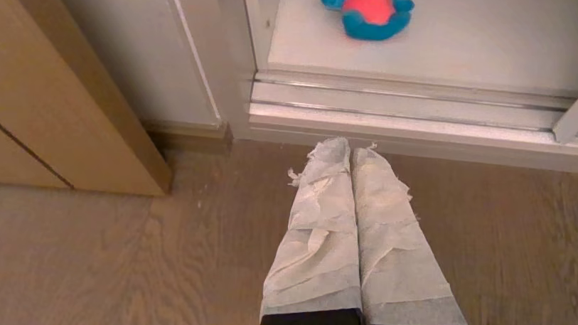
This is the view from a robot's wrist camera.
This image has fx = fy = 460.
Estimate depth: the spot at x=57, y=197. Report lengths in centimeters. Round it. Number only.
80
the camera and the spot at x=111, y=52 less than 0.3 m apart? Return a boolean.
false
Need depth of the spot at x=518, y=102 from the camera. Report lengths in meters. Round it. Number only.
0.76
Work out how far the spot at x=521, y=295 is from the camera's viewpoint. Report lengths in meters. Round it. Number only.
0.69
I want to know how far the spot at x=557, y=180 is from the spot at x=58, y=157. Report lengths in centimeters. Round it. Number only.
80
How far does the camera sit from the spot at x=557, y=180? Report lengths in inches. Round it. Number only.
30
